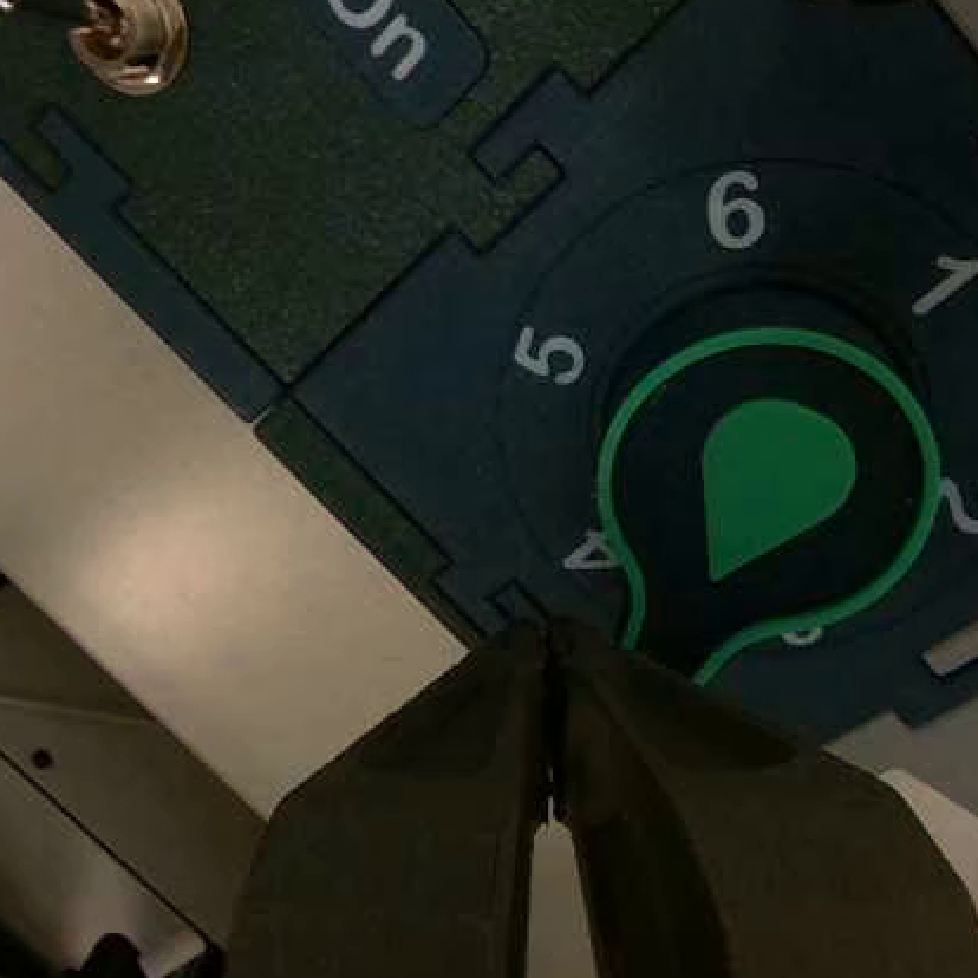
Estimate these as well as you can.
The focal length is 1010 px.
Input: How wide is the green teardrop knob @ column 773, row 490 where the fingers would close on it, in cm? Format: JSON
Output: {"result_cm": 4.1}
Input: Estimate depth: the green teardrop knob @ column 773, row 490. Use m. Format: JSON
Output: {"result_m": 0.125}
